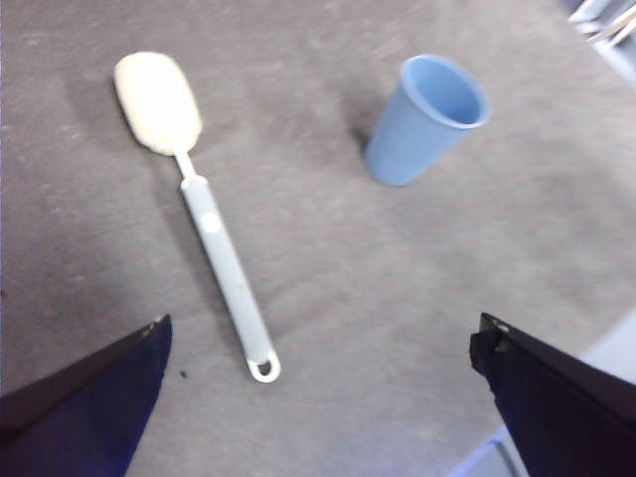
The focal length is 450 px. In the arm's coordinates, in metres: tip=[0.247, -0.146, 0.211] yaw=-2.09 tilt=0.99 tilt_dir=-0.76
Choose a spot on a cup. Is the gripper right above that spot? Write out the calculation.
Cup: pixel (442, 91)
Spot straight below the gripper: (221, 446)
Gap right in the image ~ 0.153 m
Gap up in the image ~ 0.297 m
Image right, in the arm's axes = (cos(yaw), sin(yaw)) = (cos(-2.09), sin(-2.09)) = (-0.496, -0.868)
Image up, in the arm's axes = (-sin(yaw), cos(yaw)) = (0.868, -0.496)
Move = gap right * image right + gap up * image up = 0.153 * (-0.496, -0.868) + 0.297 * (0.868, -0.496) = (0.182, -0.280) m
Goal = tip + move = (0.247, -0.146) + (0.182, -0.280) = (0.429, -0.426) m
Length of the move = sqrt(0.182**2 + (-0.280)**2) = 0.334 m
Lined up (within 0.02 m)? 0.334 >= 0.02, so no
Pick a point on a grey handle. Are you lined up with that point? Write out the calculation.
Grey handle: pixel (195, 188)
Spot straight below the gripper: (221, 446)
Gap right in the image ~ -0.047 m
Gap up in the image ~ 0.177 m
Image right, in the arm's axes = (cos(yaw), sin(yaw)) = (cos(-2.09), sin(-2.09)) = (-0.496, -0.868)
Image up, in the arm's axes = (-sin(yaw), cos(yaw)) = (0.868, -0.496)
Move = gap right * image right + gap up * image up = -0.047 * (-0.496, -0.868) + 0.177 * (0.868, -0.496) = (0.177, -0.047) m
Goal = tip + move = (0.247, -0.146) + (0.177, -0.047) = (0.424, -0.193) m
Length of the move = sqrt(0.177**2 + (-0.047)**2) = 0.183 m
Lined up (within 0.02 m)? 0.183 >= 0.02, so no
